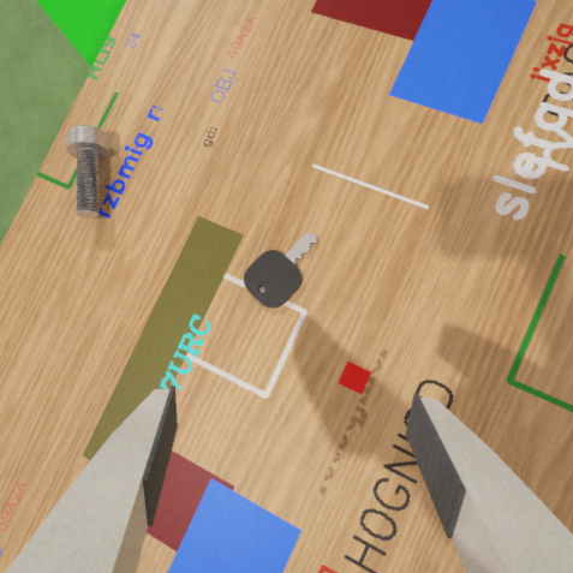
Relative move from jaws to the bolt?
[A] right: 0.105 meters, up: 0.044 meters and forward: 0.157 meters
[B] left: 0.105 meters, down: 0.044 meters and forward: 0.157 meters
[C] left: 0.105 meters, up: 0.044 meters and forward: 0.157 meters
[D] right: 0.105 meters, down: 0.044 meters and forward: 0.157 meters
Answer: [C]
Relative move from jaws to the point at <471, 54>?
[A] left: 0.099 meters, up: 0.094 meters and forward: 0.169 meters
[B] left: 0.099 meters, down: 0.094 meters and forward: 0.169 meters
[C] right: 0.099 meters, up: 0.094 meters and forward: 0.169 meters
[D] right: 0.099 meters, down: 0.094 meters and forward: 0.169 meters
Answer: [C]
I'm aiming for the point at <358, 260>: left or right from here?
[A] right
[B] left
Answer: [A]
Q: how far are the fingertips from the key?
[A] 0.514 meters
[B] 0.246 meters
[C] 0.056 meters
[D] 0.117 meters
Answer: [D]
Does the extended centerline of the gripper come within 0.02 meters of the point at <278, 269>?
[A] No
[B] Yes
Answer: [B]
